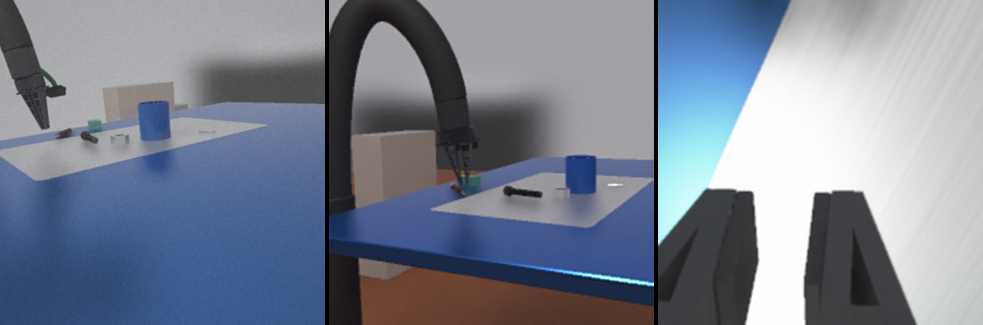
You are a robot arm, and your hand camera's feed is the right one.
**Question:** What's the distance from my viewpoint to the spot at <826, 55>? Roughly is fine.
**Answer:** Roughly 12 centimeters from the viewpoint.

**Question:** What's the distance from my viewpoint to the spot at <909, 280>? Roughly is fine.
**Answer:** Roughly 14 centimeters from the viewpoint.

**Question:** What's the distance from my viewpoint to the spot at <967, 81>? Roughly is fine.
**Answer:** Roughly 12 centimeters from the viewpoint.

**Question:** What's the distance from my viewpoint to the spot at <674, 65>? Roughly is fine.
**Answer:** Roughly 12 centimeters from the viewpoint.

